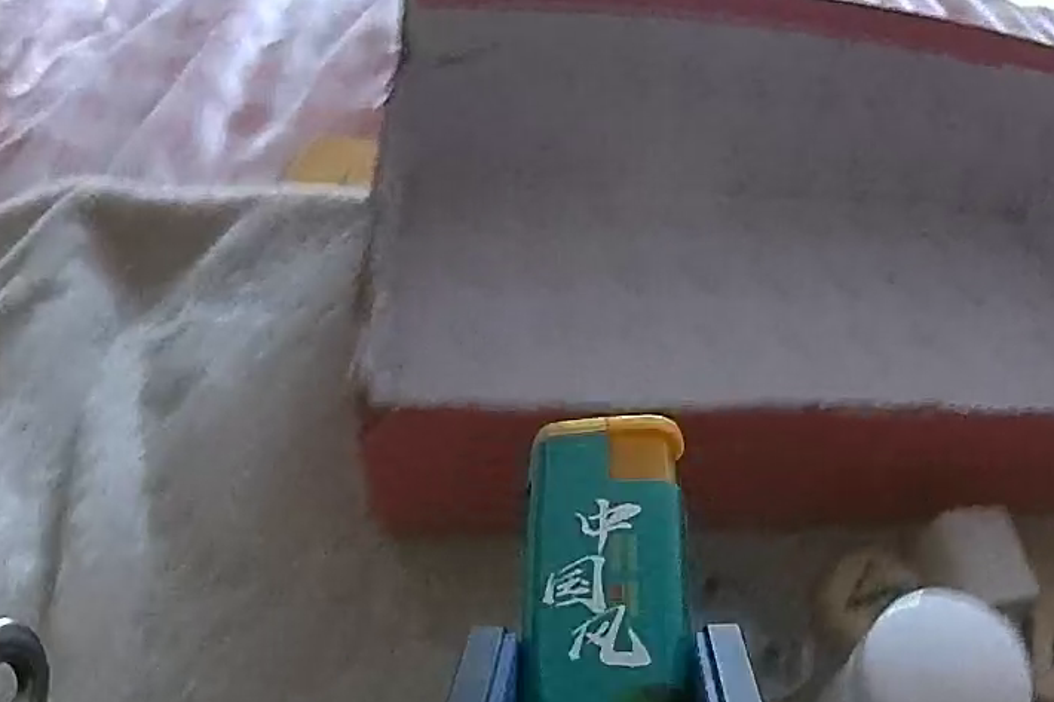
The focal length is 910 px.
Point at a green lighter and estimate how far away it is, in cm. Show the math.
Position in the image: (607, 686)
Edge pixels: (518, 679), (691, 679)
Apparent size = 691 - 518 = 173 px
True size: about 2.2 cm
Depth = focal length * true size / apparent size = 910 * 2.2 / 173 = 11.6 cm
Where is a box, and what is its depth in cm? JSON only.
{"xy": [757, 253], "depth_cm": 33.6}
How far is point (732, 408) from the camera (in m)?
0.208
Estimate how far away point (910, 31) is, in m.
0.310
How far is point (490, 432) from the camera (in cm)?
20.7
